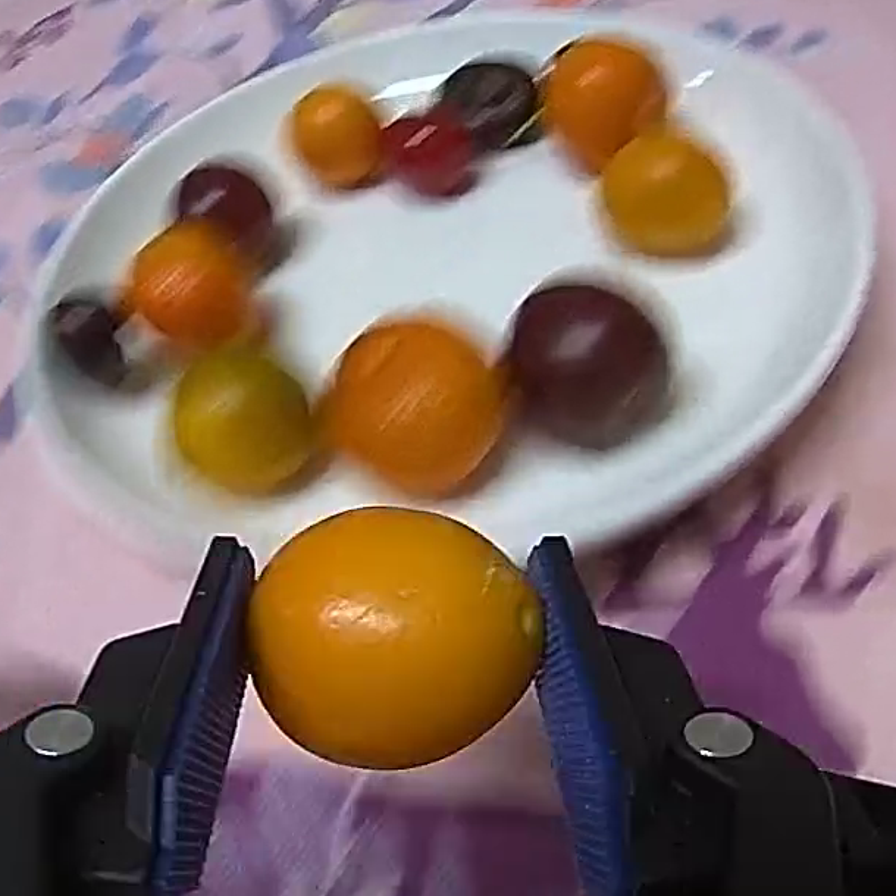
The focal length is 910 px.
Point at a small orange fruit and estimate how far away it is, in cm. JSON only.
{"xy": [602, 87], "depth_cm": 27.5}
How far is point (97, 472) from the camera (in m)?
0.219
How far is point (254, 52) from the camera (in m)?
0.438
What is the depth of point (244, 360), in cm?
22.0
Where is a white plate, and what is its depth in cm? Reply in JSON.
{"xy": [757, 319], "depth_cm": 23.3}
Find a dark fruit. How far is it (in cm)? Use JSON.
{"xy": [586, 351], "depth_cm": 20.0}
